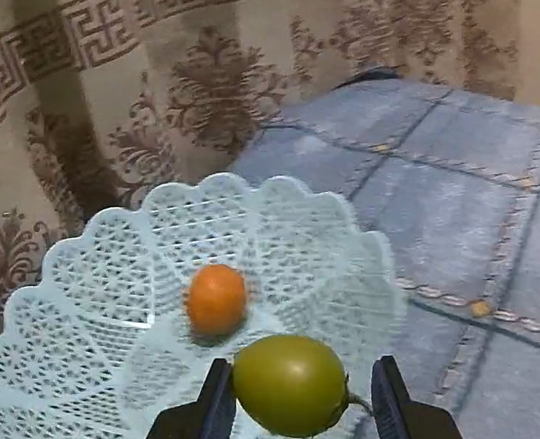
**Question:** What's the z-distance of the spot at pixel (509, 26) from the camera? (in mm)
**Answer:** About 866 millimetres

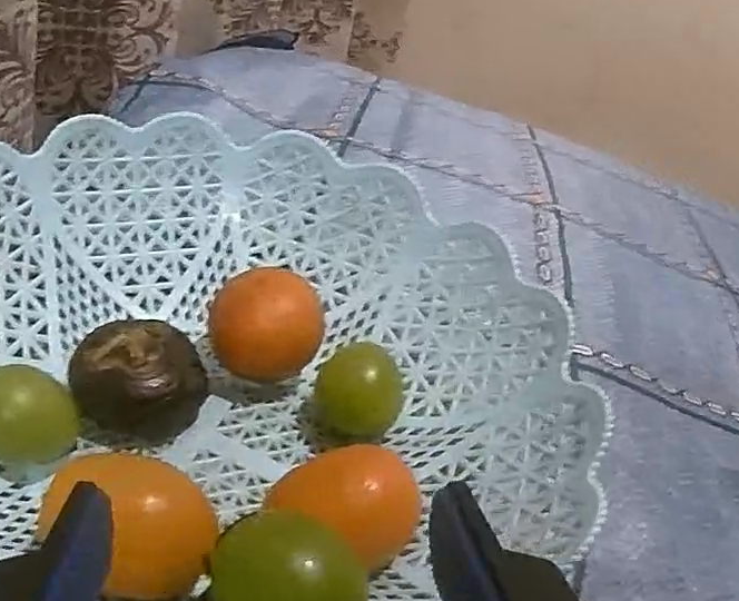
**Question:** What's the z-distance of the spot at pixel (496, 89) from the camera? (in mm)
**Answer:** About 1128 millimetres

